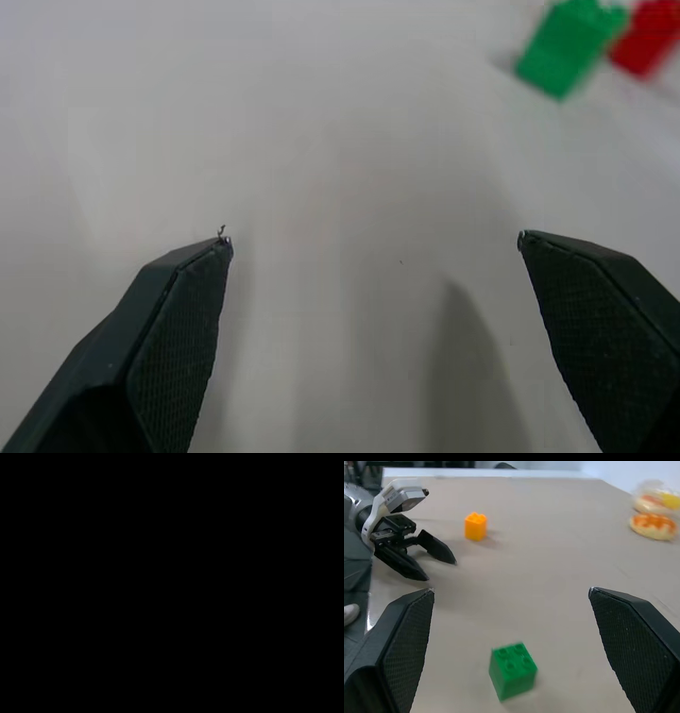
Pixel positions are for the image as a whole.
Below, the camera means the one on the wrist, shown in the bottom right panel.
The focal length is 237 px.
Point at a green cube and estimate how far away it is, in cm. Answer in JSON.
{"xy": [513, 669], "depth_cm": 18.6}
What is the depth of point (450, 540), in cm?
42.1
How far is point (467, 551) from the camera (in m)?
0.40
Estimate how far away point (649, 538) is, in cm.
51.7
